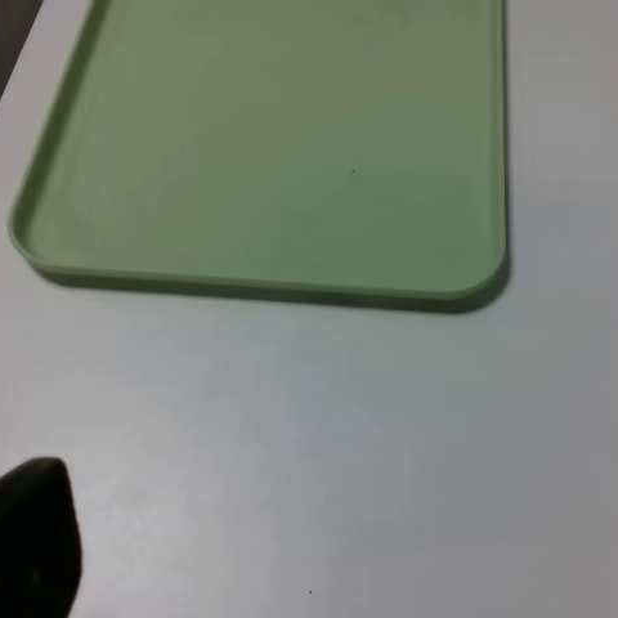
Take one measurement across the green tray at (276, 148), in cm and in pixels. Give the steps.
True size ~ 27.5 cm
Opposite edges: (35, 154), (504, 154)
Size in the image = 504 - 35 = 469 px
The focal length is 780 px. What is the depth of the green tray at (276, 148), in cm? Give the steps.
Depth = focal length * true size / size in the image = 780 * 27.5 / 469 = 45.7 cm
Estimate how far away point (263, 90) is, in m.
0.498
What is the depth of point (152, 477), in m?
0.369
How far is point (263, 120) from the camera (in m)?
0.485
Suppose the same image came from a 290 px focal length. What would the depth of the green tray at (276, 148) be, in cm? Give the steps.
Depth = focal length * true size / size in the image = 290 * 27.5 / 469 = 17.0 cm
